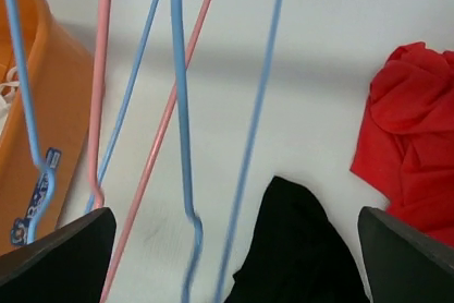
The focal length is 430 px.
Point to the red garment, then give the depth in inches. Answer in JSON.
Answer:
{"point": [444, 131], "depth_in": 17.4}
